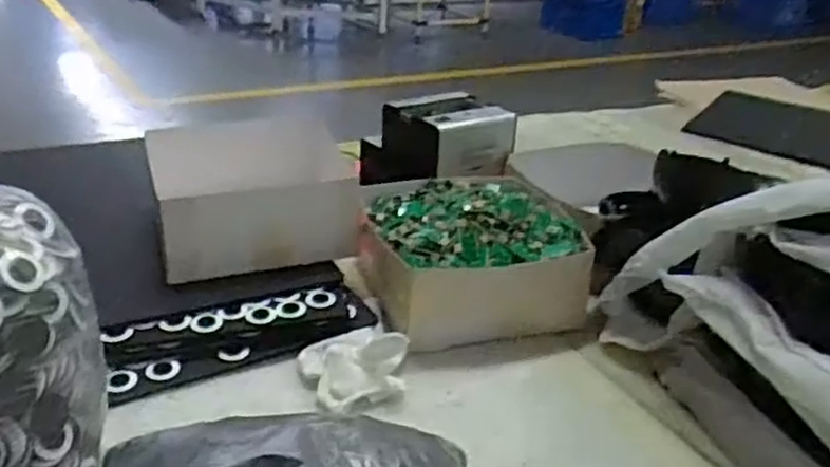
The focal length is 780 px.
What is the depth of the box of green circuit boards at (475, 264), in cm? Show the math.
Endpoints: (359, 259), (593, 259)
Actual size ≈ 25.8 cm
Size in pixels = 593 - 359 = 234 px
Depth = focal length * actual size / size in pixels = 780 * 25.8 / 234 = 86.0 cm
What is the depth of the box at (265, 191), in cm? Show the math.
Endpoints: (158, 212), (358, 181)
Actual size ≈ 22.8 cm
Size in pixels = sqrt((358 - 158)^2 + (212 - 181)^2) = 202 px
Depth = focal length * actual size / size in pixels = 780 * 22.8 / 202 = 88.0 cm
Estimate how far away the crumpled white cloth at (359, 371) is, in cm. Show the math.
Endpoints: (296, 359), (404, 359)
Actual size ≈ 9.8 cm
Size in pixels = 404 - 296 = 108 px
Depth = focal length * actual size / size in pixels = 780 * 9.8 / 108 = 70.8 cm
